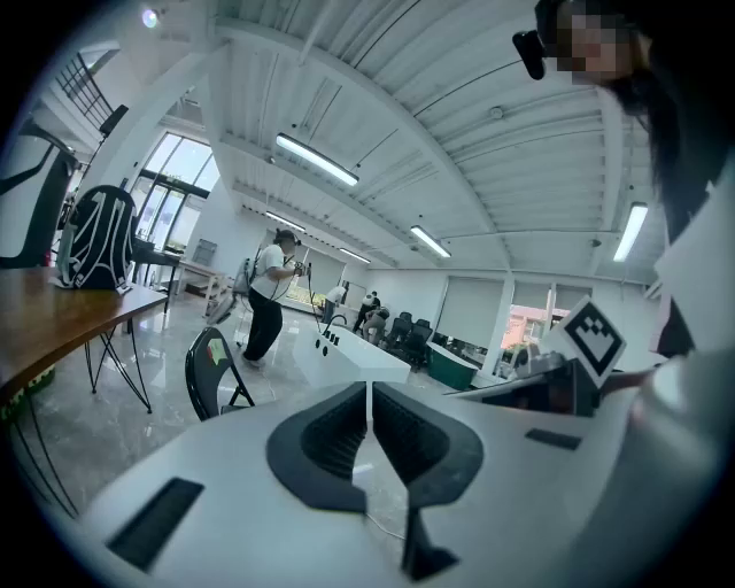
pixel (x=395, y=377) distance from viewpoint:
157 cm
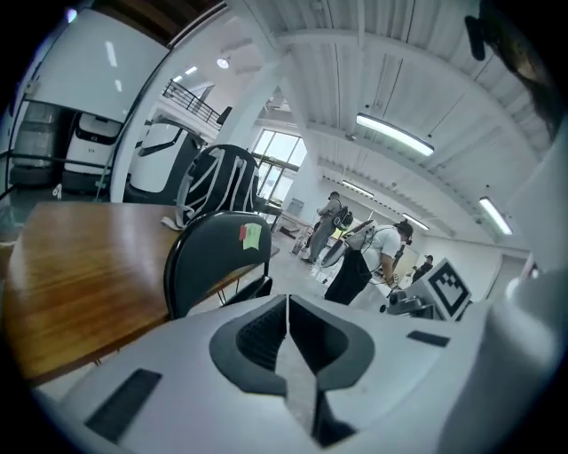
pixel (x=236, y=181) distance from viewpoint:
53 cm
